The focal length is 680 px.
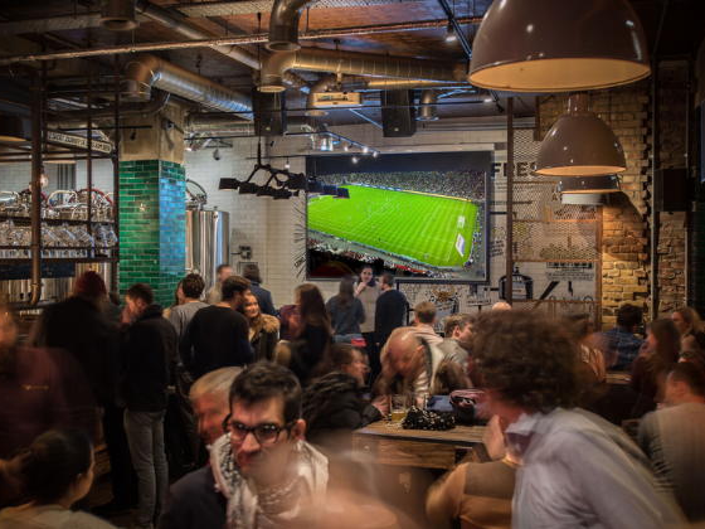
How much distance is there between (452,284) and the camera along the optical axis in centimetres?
1156

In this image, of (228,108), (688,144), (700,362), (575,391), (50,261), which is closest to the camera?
(575,391)

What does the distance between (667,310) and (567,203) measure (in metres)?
1.49

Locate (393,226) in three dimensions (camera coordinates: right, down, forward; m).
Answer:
(0.74, -0.70, 12.36)

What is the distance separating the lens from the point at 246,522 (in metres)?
1.75

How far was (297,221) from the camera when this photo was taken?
12.2 meters

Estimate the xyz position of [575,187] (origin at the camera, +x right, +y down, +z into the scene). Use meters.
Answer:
(1.97, -0.69, 6.12)

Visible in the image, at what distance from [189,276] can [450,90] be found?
4592 millimetres

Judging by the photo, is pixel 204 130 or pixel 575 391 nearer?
pixel 575 391

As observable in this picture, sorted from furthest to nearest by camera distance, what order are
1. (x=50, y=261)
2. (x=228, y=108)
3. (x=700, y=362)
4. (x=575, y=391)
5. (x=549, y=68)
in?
(x=228, y=108) → (x=50, y=261) → (x=700, y=362) → (x=549, y=68) → (x=575, y=391)

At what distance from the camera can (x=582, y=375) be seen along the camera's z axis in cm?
177

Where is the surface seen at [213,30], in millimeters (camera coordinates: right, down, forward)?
(-1438, -2414, 6930)

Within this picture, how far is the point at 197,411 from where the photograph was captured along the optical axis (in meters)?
2.48

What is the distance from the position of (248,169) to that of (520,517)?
10959mm

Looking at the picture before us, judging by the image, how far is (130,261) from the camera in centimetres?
877

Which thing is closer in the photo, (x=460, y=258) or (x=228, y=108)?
(x=228, y=108)

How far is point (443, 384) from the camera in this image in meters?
4.64

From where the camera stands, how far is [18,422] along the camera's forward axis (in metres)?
3.19

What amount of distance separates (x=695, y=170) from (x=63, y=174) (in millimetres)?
10394

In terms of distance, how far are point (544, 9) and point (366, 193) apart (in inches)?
419

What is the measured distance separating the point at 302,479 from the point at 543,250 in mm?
6112

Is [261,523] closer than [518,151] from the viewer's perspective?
Yes

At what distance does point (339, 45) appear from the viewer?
778 centimetres
